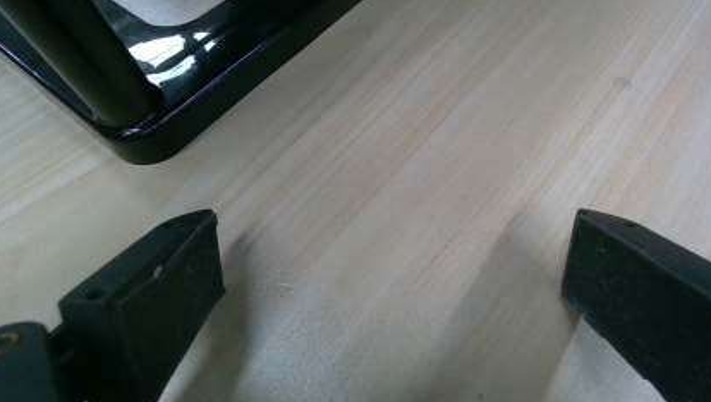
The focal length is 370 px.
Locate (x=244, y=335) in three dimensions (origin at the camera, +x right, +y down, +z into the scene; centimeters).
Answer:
(-2.7, 3.3, 9.2)

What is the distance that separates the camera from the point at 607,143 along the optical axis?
12.0 cm

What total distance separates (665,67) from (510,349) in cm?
12.2

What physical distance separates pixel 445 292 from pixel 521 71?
8.8cm

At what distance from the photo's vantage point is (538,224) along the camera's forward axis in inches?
4.21

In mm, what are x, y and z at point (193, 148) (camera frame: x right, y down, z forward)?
(-51, -16, 117)

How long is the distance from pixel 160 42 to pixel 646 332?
148 millimetres

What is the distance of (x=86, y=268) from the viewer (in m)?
0.099

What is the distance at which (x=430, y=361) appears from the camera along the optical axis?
0.090 meters

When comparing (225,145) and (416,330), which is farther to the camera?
(225,145)

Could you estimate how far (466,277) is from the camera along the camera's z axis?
10.0 cm

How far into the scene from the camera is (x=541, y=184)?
11.3 cm

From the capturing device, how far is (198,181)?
11.2 cm

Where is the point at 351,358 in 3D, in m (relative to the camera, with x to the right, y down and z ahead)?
(-0.001, 0.038, 0.090)

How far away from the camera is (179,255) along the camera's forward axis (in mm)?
68

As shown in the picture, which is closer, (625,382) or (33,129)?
(625,382)

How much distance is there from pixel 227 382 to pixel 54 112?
0.106 metres

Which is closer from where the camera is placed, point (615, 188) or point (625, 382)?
point (625, 382)

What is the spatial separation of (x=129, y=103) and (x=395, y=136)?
7.7 cm

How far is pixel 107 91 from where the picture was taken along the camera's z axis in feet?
0.314

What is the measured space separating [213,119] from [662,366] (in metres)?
0.128
